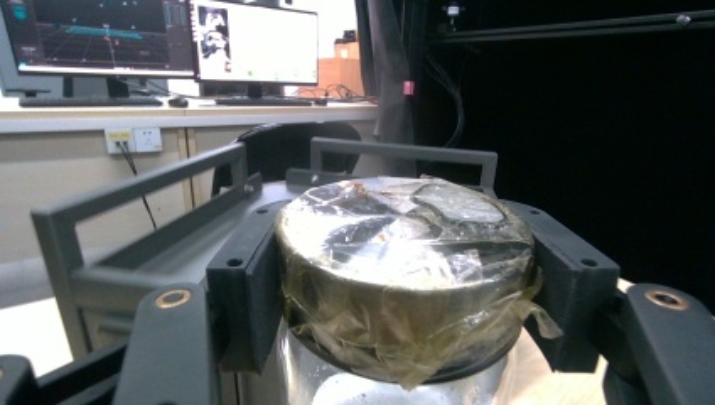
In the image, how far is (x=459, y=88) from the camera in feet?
5.31

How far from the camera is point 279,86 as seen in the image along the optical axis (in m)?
1.91

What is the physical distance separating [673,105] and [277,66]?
157.3 cm

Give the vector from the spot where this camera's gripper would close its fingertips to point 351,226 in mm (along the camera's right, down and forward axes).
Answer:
(-11, -2, -29)

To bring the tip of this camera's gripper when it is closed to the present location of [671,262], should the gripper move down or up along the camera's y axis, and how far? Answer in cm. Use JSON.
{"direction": "down", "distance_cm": 17.5}

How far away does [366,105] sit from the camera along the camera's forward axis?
6.230 ft

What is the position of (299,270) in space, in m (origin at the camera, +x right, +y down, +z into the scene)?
(-0.012, 0.014, 0.075)

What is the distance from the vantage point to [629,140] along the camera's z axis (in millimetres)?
1169

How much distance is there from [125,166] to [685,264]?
1.89 metres

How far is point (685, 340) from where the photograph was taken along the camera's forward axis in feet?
0.18

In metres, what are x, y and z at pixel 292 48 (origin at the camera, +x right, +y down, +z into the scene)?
(-0.324, -0.775, 1.825)

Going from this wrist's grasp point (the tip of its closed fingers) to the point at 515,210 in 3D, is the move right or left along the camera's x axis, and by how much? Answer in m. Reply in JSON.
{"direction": "right", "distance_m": 0.032}

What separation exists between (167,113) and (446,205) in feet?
5.00

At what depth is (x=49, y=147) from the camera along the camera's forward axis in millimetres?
1205

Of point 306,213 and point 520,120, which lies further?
point 520,120

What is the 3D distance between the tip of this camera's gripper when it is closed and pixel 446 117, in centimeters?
158.5

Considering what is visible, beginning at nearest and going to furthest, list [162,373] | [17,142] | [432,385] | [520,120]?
[162,373] < [432,385] < [17,142] < [520,120]

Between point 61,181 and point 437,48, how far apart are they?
1512mm

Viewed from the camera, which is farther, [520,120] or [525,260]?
[520,120]

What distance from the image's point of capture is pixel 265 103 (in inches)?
66.82

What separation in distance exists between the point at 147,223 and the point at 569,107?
1.65 metres

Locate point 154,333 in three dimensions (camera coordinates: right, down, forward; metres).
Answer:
(-0.032, 0.021, 0.058)

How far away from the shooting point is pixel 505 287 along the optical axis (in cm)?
7.1

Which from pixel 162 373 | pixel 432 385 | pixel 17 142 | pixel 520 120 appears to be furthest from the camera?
pixel 520 120

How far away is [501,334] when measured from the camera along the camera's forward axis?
0.07 m

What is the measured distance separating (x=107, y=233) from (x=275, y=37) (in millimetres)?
1141
